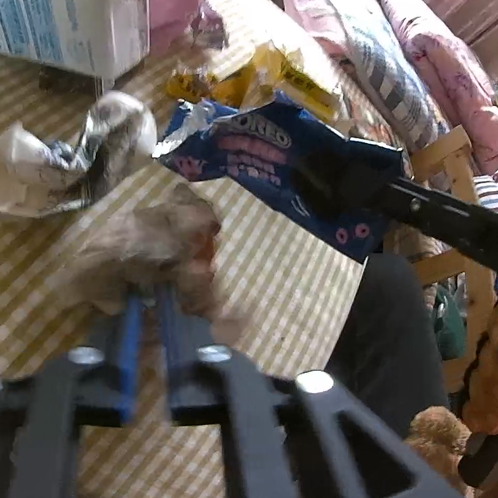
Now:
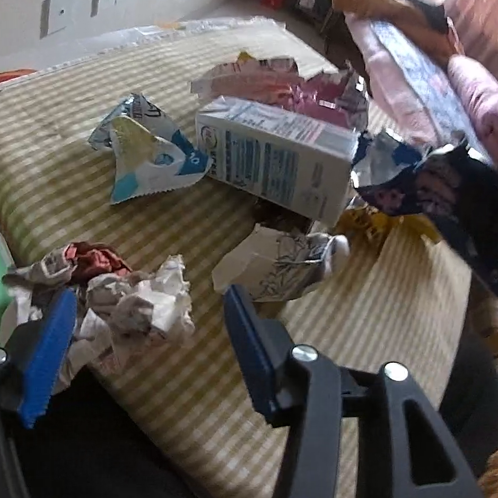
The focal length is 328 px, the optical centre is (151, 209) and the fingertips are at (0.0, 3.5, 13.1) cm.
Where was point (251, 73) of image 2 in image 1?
out of view
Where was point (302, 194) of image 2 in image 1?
[68, 44]
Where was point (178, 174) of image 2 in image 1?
out of view
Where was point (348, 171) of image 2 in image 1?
[104, 4]
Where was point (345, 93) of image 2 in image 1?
out of view
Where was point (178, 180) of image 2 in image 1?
out of view
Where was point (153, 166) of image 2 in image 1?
out of view
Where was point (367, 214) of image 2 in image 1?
[201, 81]
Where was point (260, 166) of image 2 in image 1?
[26, 24]
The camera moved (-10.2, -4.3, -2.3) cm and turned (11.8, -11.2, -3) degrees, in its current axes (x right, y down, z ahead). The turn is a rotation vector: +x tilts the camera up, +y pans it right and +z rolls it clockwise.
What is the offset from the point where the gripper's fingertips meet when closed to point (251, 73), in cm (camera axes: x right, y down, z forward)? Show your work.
Same point in image 1: out of view, so can't triangulate
Depth by eye ≈ 26.5 cm
Right of the camera ≈ 8.9 cm
Down from the camera ≈ -12.1 cm
From the fingertips = (right, down, depth) - fingertips = (8.9, -12.1, 26.5) - (0.0, 3.5, 13.1) = (8.9, -15.6, 13.4) cm
Is that point where the fingertips would close? no
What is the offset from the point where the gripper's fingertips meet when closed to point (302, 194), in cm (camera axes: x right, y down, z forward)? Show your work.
Same point in image 1: (68, 44)
Lens distortion: too large to triangulate
Depth by eye ≈ 18.8 cm
Right of the camera ≈ 9.4 cm
Down from the camera ≈ -0.9 cm
From the fingertips = (right, down, depth) - fingertips = (9.4, -0.9, 18.8) - (0.0, 3.5, 13.1) = (9.4, -4.4, 5.7) cm
Is that point where the fingertips would close? no
